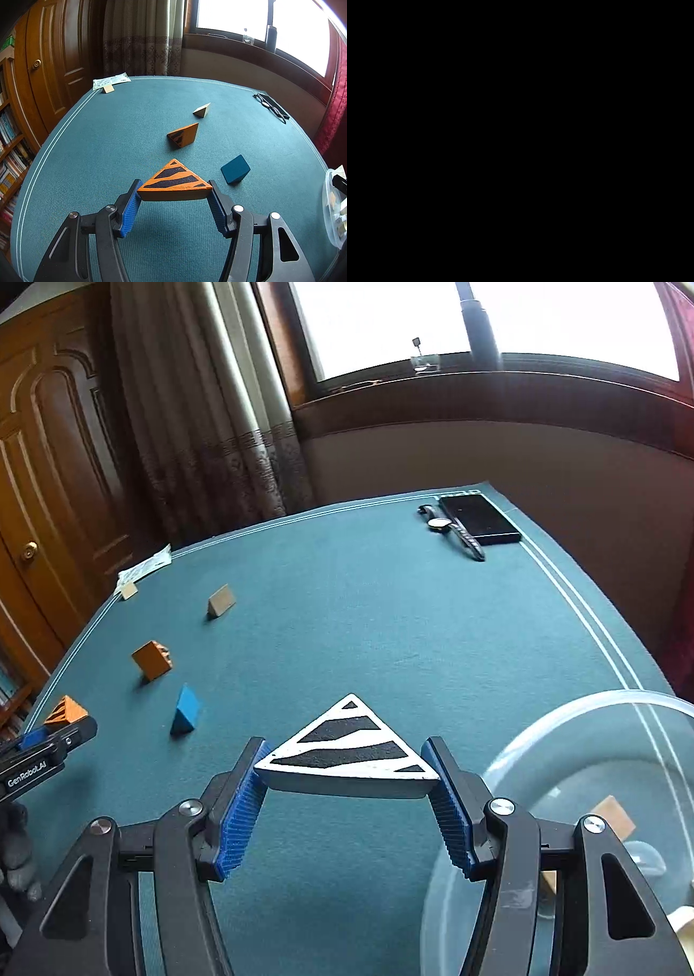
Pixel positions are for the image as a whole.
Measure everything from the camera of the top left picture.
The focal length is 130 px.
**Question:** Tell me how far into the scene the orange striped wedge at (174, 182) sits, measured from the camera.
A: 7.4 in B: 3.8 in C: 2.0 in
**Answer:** B

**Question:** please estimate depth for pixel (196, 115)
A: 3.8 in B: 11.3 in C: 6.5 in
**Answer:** B

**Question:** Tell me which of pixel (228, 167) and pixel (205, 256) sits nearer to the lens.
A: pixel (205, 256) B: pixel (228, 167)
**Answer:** A

